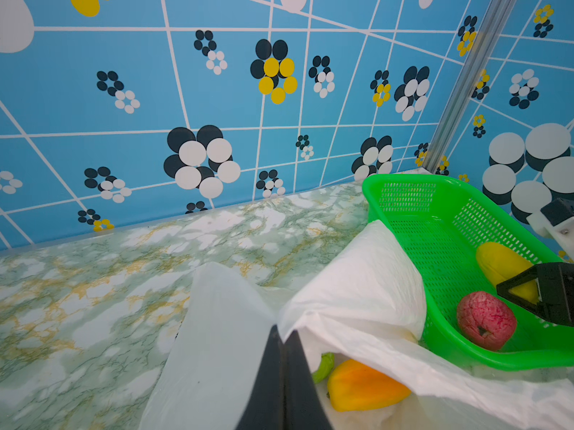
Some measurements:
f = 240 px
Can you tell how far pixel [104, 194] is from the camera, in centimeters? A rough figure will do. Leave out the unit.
49
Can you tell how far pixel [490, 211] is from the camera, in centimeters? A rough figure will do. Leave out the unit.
50
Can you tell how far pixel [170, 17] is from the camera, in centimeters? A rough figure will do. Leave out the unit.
37
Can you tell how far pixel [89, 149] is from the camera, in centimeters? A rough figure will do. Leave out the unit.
43
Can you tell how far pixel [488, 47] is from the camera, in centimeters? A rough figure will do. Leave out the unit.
61
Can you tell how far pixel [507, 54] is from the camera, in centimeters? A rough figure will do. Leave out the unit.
59
